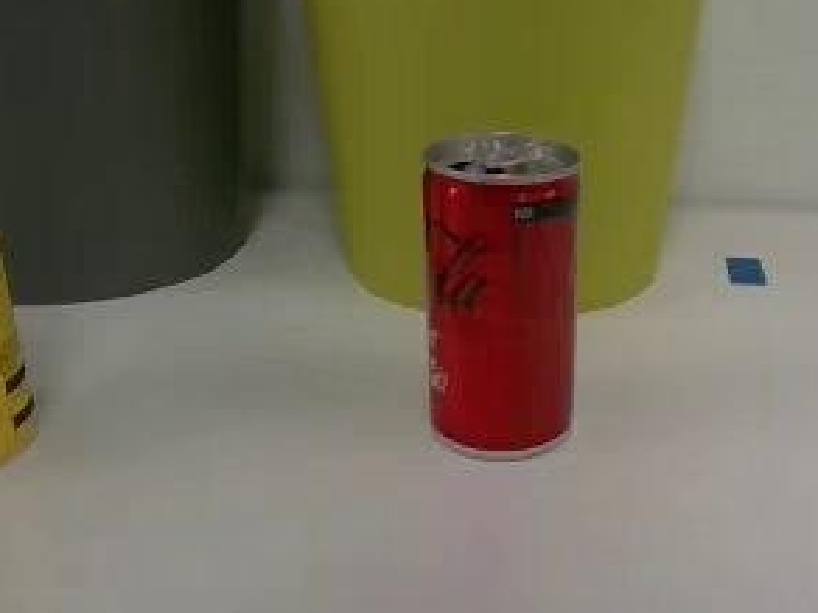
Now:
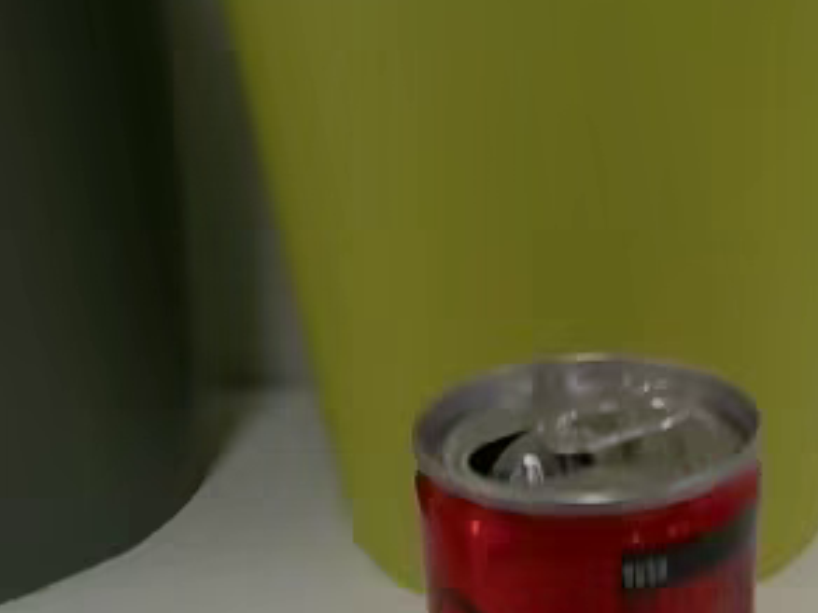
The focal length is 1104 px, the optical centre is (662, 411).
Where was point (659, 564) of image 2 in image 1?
[530, 210]
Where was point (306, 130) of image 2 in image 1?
[345, 9]
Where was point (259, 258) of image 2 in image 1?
[275, 95]
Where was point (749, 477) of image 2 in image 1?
[571, 180]
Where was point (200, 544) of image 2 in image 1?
[250, 273]
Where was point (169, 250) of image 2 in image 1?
[235, 80]
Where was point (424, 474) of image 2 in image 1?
[429, 170]
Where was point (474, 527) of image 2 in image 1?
[452, 190]
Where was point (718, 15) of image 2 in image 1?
out of view
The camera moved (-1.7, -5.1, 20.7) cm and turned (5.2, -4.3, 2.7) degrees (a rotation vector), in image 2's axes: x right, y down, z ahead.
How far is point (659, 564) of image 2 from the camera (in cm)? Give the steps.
In image 1: (530, 210)
Lens distortion: small
With the camera's turn undone = (530, 210) rotated by (-5.2, 4.3, -2.7) degrees = (608, 317)
Parallax in y = 317 − 564 = -247 px
Pixels from centre = 317 − 411 = -94 px
Depth = (focal length × move down − pixels from centre × move ahead) ÷ parallax = (1104 × (-5.1) − (-94) × 20.7) ÷ (-247) = (-5630.4 − (-1945.8)) ÷ (-247) = -3684.6 ÷ (-247) = 14.9 cm
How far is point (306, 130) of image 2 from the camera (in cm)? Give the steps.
In image 1: (345, 9)
Lens distortion: small
With the camera's turn undone = (345, 9) rotated by (-5.2, 4.3, -2.7) degrees = (425, 138)
Parallax in x = 425 − 306 = 119 px
Pixels from centre = 425 − 662 = -237 px
Depth = (focal length × move right − pixels from centre × move ahead) ÷ parallax = (1104 × (-1.7) − (-237) × 20.7) ÷ 119 = (-1876.8 − (-4905.9)) ÷ 119 = 3029.1 ÷ 119 = 25.5 cm
